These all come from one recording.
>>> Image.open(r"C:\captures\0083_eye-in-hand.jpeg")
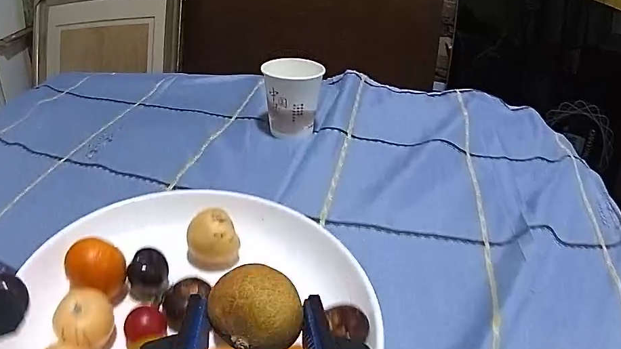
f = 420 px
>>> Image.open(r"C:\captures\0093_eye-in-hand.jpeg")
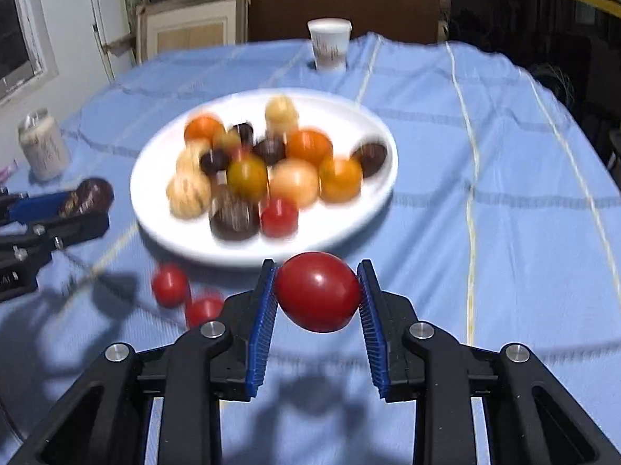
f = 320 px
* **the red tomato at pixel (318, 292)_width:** 2.7 cm
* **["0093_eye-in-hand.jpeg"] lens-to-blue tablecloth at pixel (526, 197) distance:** 28.0 cm
